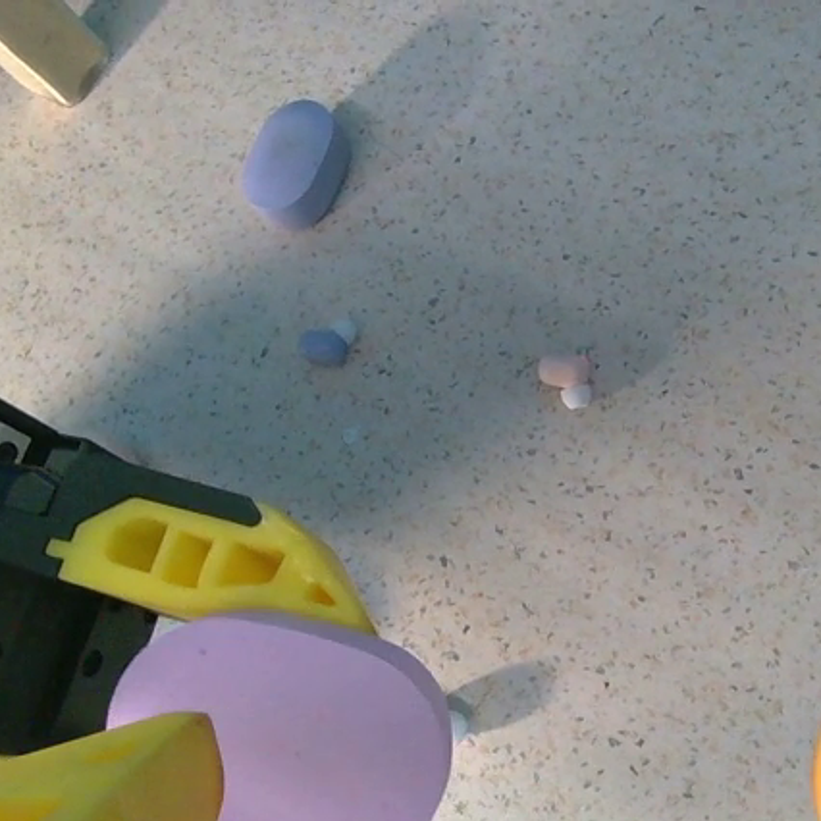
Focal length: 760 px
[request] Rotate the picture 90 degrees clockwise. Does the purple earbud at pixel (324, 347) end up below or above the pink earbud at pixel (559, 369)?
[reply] above
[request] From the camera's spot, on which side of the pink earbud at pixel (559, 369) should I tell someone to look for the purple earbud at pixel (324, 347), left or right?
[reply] left
